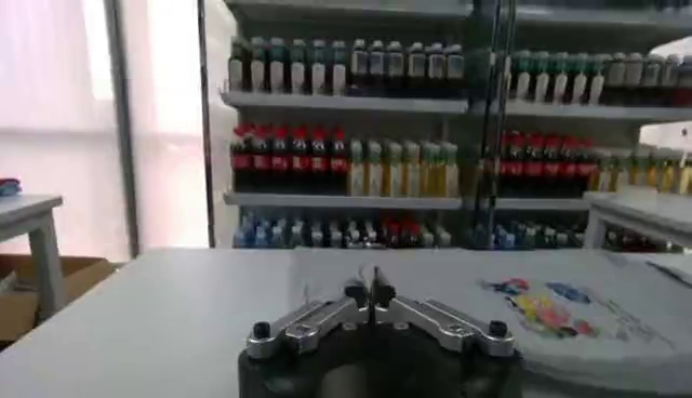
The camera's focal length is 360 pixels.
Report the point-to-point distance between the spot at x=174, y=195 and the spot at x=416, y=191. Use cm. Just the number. 132
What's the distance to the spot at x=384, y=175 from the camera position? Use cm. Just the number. 135
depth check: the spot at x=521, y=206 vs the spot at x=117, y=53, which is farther spot at x=117, y=53
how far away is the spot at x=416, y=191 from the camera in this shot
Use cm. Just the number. 136
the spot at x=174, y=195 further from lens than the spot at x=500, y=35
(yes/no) yes
